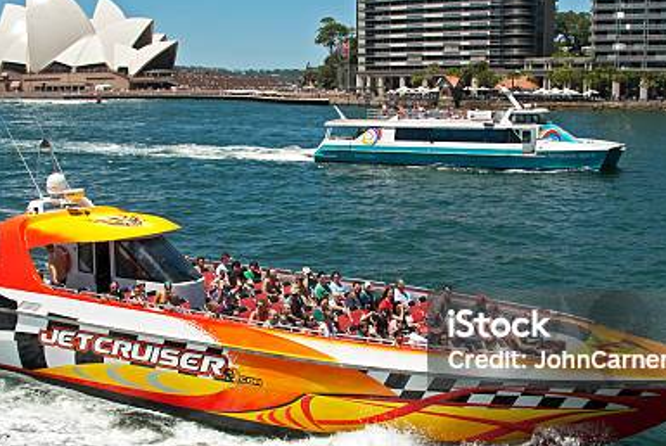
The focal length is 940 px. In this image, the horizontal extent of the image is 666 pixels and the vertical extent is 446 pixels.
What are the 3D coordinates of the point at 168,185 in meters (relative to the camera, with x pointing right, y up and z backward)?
(-8.16, 1.84, -46.83)

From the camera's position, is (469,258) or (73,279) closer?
(73,279)

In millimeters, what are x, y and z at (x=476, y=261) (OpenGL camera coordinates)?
(4276, -1160, -28115)

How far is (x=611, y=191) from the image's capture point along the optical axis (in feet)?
151

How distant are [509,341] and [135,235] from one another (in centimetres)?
645

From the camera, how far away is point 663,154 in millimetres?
67513

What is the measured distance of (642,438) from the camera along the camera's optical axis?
1405 cm

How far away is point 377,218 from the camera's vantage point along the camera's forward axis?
121ft

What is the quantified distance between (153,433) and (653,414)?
7.07 metres

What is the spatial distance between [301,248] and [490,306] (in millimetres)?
17189

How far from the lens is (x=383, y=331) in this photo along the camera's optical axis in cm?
1331

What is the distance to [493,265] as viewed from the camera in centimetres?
2758

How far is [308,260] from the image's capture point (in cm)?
2785

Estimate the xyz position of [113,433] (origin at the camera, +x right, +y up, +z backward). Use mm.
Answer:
(-3277, -3135, -14081)

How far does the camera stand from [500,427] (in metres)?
12.3

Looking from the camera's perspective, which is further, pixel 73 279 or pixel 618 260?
pixel 618 260

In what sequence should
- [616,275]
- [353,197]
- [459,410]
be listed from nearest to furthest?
1. [459,410]
2. [616,275]
3. [353,197]

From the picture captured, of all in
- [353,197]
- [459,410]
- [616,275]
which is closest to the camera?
[459,410]

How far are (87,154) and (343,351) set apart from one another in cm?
5651

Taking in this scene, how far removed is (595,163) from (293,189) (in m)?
17.9

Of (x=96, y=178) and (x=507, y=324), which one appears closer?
(x=507, y=324)

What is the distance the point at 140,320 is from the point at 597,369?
6.53 m

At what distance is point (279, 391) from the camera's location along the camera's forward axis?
1320cm
